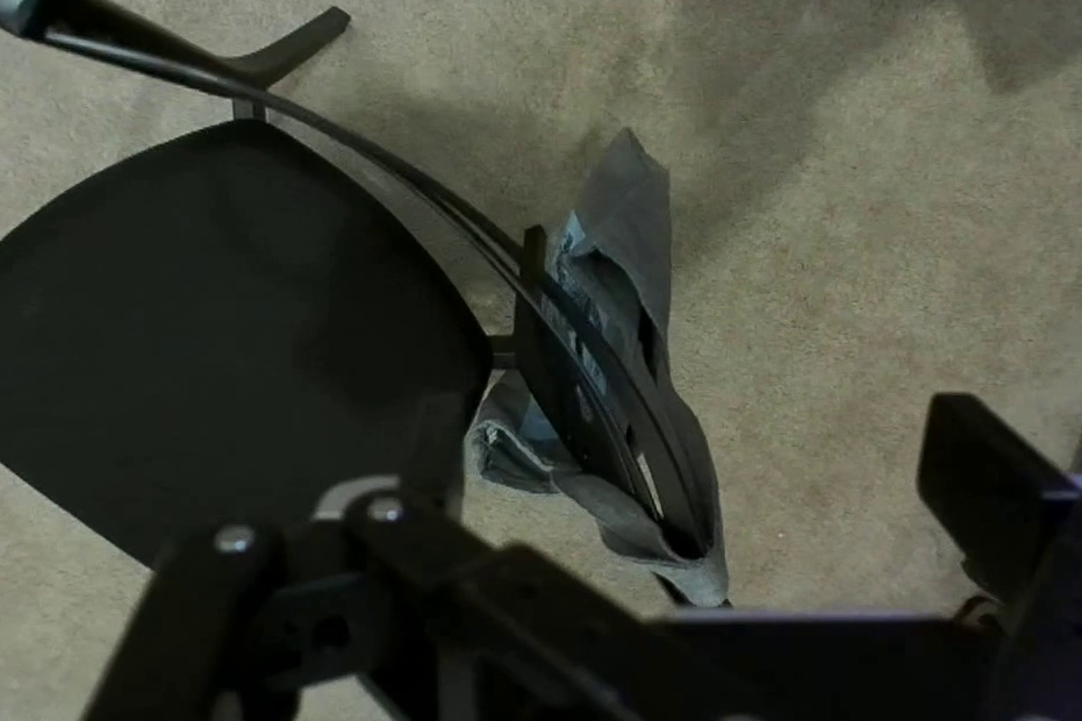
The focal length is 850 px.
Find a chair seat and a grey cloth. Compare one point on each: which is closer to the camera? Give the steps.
Chair seat: pixel (200, 351), depth: about 77.2 cm
Grey cloth: pixel (608, 268), depth: about 66.1 cm
Comparison: 66.1 < 77.2
Closer: grey cloth
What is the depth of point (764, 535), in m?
1.537
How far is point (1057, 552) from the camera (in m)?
0.099
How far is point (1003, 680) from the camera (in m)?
0.075
